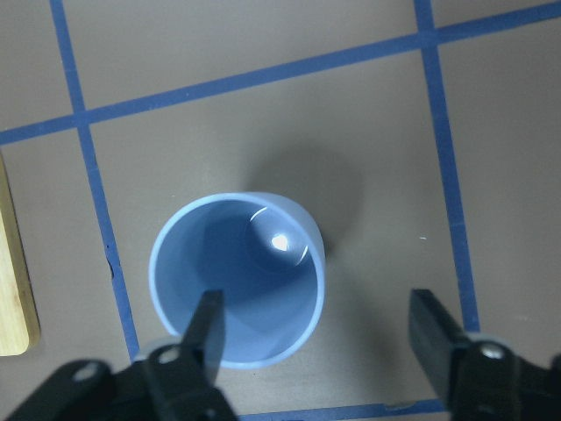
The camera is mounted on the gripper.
Distance of pixel (364, 198) from the lens? [inches] Just the number. -> 10.4
Please tell me the depth of pixel (496, 31) as seen from the camera. [inches] Just the number. -> 9.5
Is pixel (71, 64) in excess of 8.7 inches from the lens? Write 1 for yes and 0 for no. -> 1
What's the distance to pixel (294, 224) from the camera position? [inches] Just the number. -> 7.5
Compute the depth of pixel (228, 151) in camera coordinates. [inches] Just the number. -> 10.8
Report the depth value at pixel (365, 99). [inches] Just the number. -> 10.1
